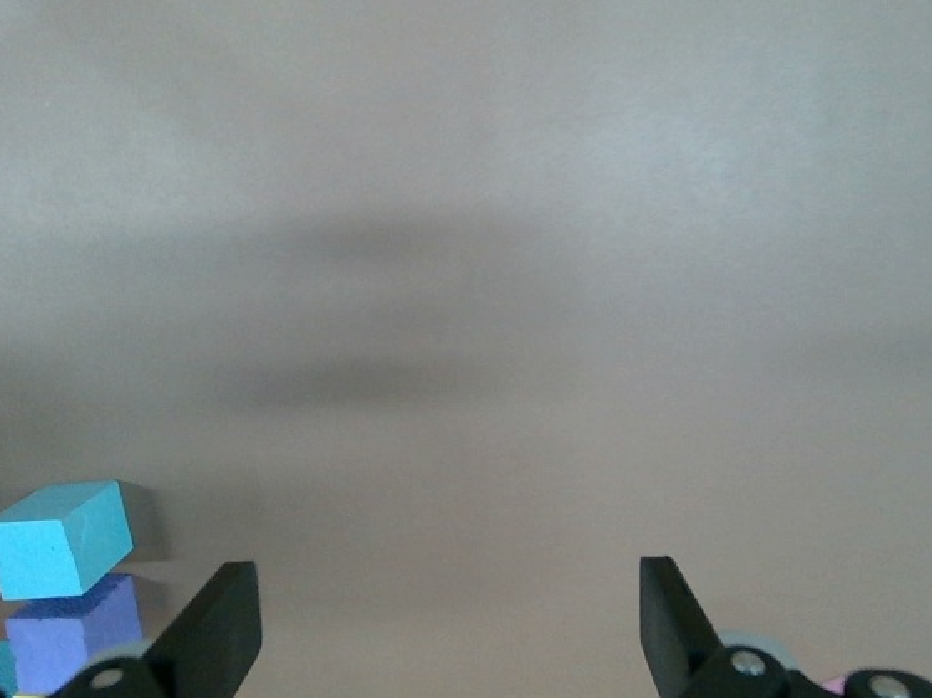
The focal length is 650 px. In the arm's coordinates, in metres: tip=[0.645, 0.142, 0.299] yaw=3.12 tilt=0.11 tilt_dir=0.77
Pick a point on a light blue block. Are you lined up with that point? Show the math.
Light blue block: pixel (61, 538)
Where the gripper would land: (507, 332)
Offset right in the picture ~ -0.304 m
Offset up in the picture ~ -0.131 m
Picture right, in the arm's axes = (cos(yaw), sin(yaw)) = (cos(3.12), sin(3.12)) = (-1.000, 0.022)
Picture up, in the arm's axes = (-sin(yaw), cos(yaw)) = (-0.022, -1.000)
Move = offset right * picture right + offset up * picture up = -0.304 * (-1.000, 0.022) + (-0.131) * (-0.022, -1.000) = (0.307, 0.124) m
New position = tip + move = (0.645, 0.142) + (0.307, 0.124) = (0.952, 0.266) m
Length of the move = sqrt(0.307**2 + 0.124**2) = 0.331 m
Lined up (within 0.02 m)? 0.331 >= 0.02, so no
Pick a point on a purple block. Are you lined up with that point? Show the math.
Purple block: pixel (57, 633)
Where the gripper would land: (507, 332)
Offset right in the picture ~ -0.321 m
Offset up in the picture ~ -0.207 m
Picture right, in the arm's axes = (cos(yaw), sin(yaw)) = (cos(3.12), sin(3.12)) = (-1.000, 0.022)
Picture up, in the arm's axes = (-sin(yaw), cos(yaw)) = (-0.022, -1.000)
Move = offset right * picture right + offset up * picture up = -0.321 * (-1.000, 0.022) + (-0.207) * (-0.022, -1.000) = (0.326, 0.200) m
New position = tip + move = (0.645, 0.142) + (0.326, 0.200) = (0.971, 0.342) m
Length of the move = sqrt(0.326**2 + 0.200**2) = 0.382 m
Lined up (within 0.02 m)? 0.382 >= 0.02, so no
